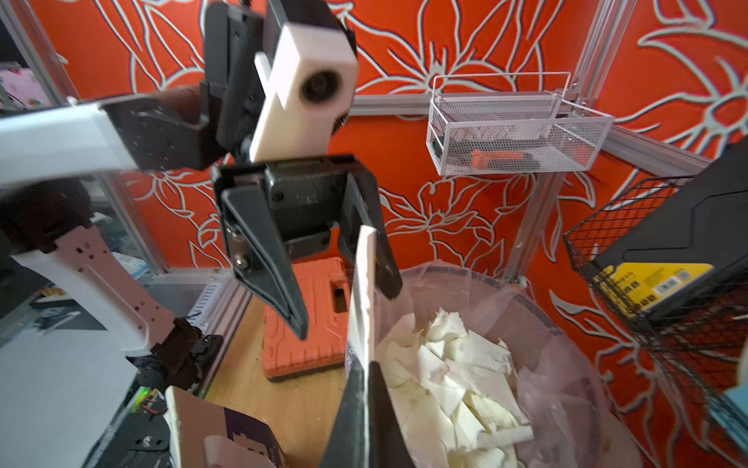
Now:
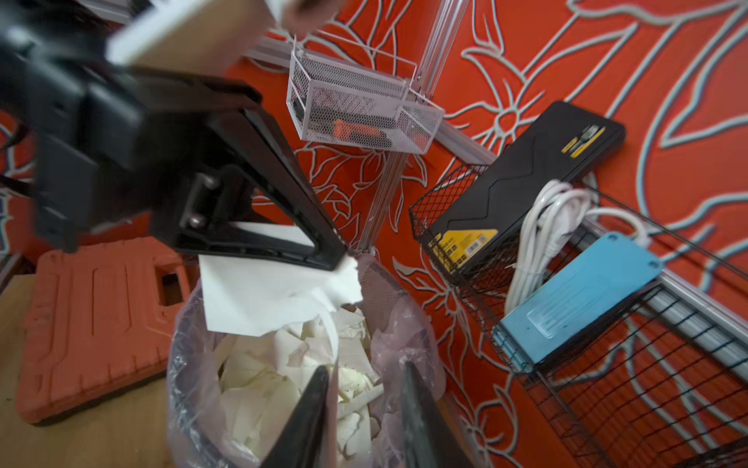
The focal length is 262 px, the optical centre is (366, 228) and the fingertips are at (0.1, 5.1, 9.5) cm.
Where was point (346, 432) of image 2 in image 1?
[488, 464]
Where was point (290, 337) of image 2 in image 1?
[431, 356]
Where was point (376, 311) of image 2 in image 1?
[523, 347]
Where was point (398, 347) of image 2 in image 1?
[551, 391]
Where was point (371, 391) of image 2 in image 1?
[516, 431]
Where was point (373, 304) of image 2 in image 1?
[520, 339]
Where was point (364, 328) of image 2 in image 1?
[509, 364]
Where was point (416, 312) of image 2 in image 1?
[575, 356]
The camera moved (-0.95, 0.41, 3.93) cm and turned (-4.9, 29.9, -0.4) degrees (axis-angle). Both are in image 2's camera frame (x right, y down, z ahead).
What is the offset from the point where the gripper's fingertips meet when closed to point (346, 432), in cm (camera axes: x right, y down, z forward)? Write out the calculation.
In image 1: (488, 464)
Lens distortion: small, but non-square pixels can throw off triangulation
Depth by eye: about 26.3 cm
Right of the camera: about -2.0 cm
Down from the camera: about 19.2 cm
Offset = (right, down, depth) - fingertips = (-2.0, 19.2, 26.3) - (0.1, 5.1, 9.5) = (-2.1, 14.1, 16.8) cm
If I closed now, would that point be between the fingertips? no
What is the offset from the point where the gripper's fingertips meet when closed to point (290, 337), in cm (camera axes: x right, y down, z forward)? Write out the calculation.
In image 1: (431, 356)
Lens distortion: small
With the camera's turn undone = (431, 356) rotated by (4.9, -29.9, 0.4) degrees = (290, 330)
Parallax in y = 330 - 337 = -7 px, too small to triangulate
Depth by eye: about 31.0 cm
Right of the camera: about -8.9 cm
Down from the camera: about 12.1 cm
Offset = (right, down, depth) - fingertips = (-8.9, 12.1, 31.0) - (0.1, 5.1, 9.5) = (-9.0, 7.0, 21.5) cm
If I closed now, would that point be between the fingertips? no
